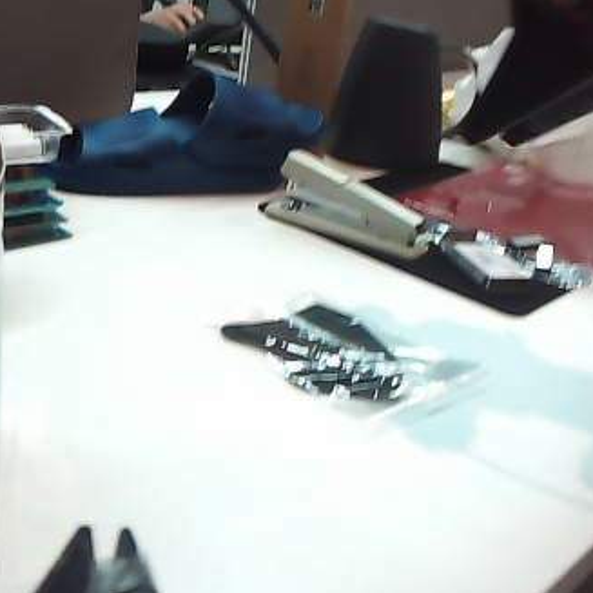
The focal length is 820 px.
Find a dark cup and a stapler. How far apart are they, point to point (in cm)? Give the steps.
Dark cup: pixel (387, 113), depth: about 100.4 cm
Stapler: pixel (330, 204), depth: about 78.6 cm
Gap across the image: about 15.9 cm
Depth gap = 100.4 - 78.6 = 21.8 cm
Straight-line distance = sqrt(gap across the image^2 + depth gap^2) = sqrt(15.9^2 + 21.8^2) = 27.0 cm
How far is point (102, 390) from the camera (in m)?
0.51
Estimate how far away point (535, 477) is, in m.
0.46
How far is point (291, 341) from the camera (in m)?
0.58
